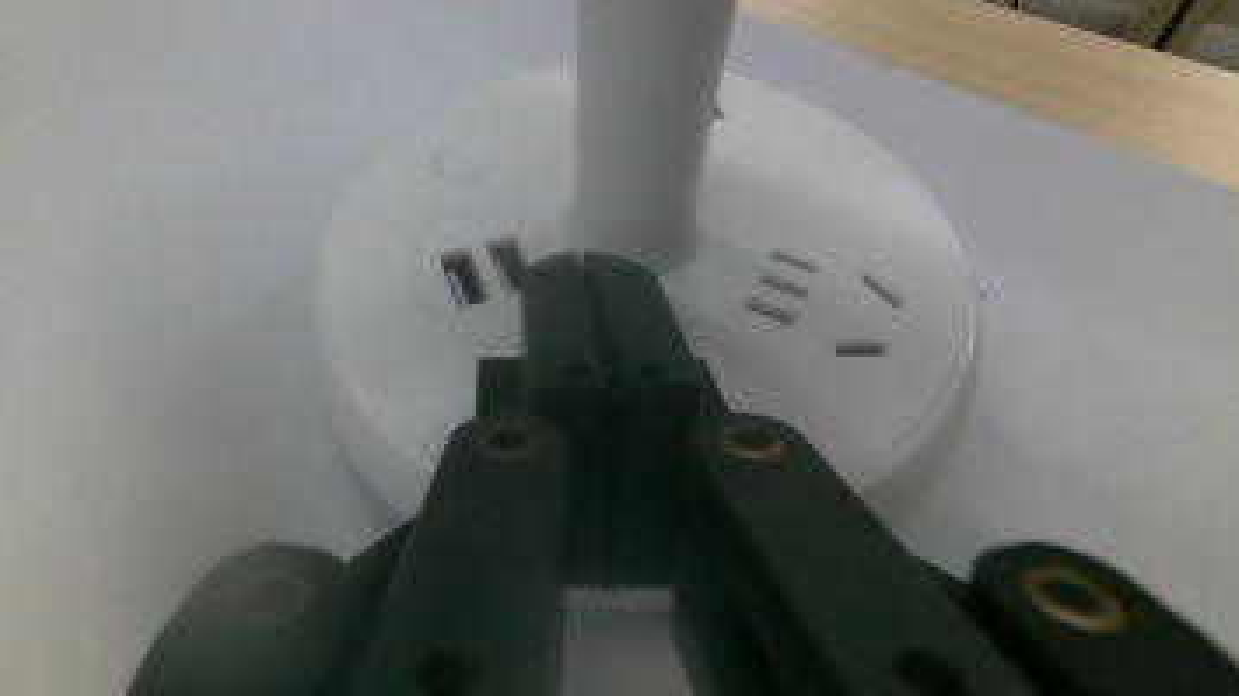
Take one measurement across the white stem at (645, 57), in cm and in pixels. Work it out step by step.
Actual size ≈ 2.0 cm
Edges: (579, 54), (722, 62)
Size in pixels = sqrt((722 - 579)^2 + (62 - 54)^2) = 143 px
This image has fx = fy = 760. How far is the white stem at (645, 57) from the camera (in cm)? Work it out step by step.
Depth = focal length * actual size / size in pixels = 760 * 2.0 / 143 = 10.6 cm
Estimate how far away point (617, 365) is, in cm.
8.1
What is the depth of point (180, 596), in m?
0.124
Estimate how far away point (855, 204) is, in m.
0.137
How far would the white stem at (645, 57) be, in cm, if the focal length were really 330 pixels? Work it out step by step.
Depth = focal length * actual size / size in pixels = 330 * 2.0 / 143 = 4.6 cm
